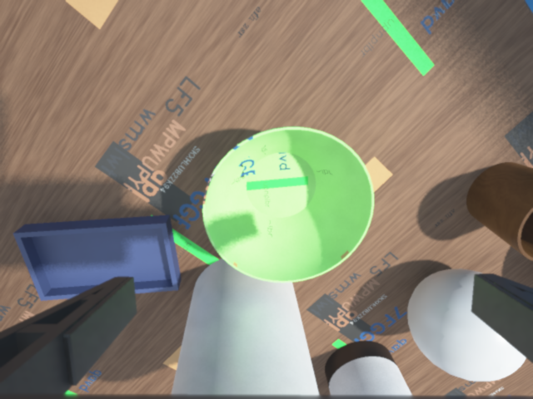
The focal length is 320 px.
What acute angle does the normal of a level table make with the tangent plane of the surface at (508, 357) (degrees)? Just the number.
80
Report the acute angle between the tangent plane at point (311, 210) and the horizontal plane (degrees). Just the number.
47
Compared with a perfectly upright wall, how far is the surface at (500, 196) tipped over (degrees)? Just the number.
2
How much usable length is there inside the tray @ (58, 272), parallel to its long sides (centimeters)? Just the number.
8.0
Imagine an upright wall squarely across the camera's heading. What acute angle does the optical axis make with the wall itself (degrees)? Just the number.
24
